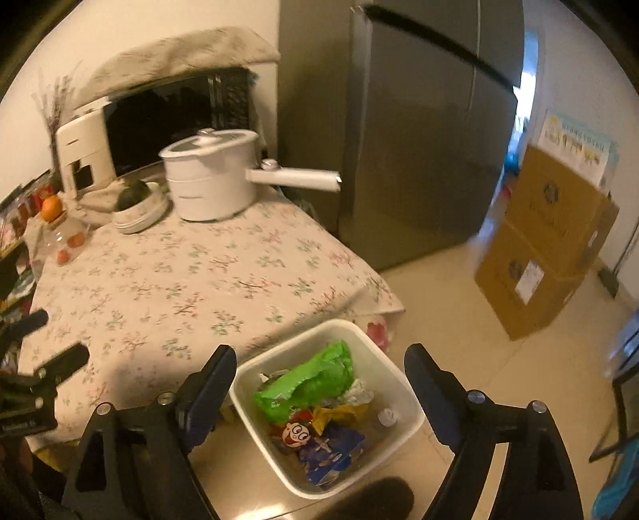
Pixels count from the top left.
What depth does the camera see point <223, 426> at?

18.7 inches

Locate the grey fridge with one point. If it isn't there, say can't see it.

<419, 140>

